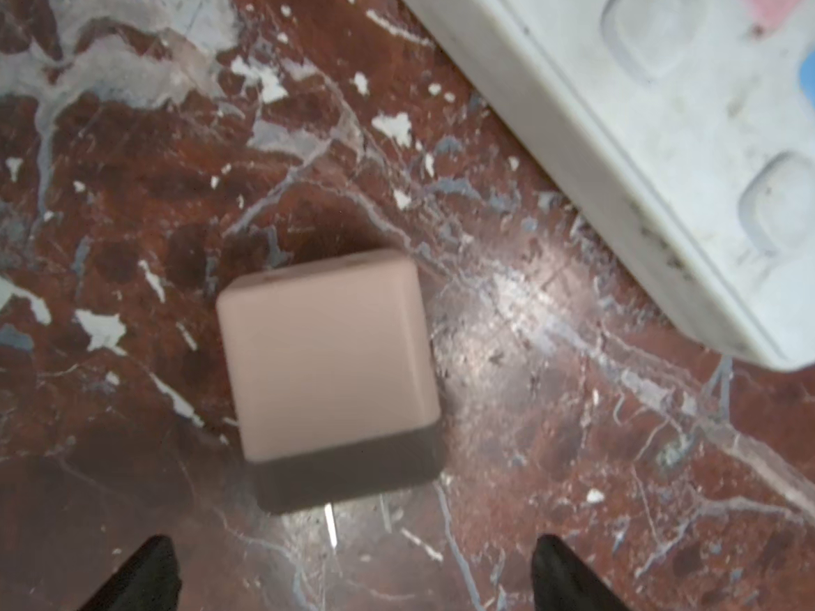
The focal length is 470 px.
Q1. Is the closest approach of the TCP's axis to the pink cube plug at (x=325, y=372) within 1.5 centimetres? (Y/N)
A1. N

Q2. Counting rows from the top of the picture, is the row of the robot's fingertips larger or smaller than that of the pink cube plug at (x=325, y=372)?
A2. larger

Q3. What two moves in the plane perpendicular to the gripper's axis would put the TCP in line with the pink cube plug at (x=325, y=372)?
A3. left 5 millimetres, up 35 millimetres

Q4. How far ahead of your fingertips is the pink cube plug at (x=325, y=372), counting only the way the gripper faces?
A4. 14 millimetres

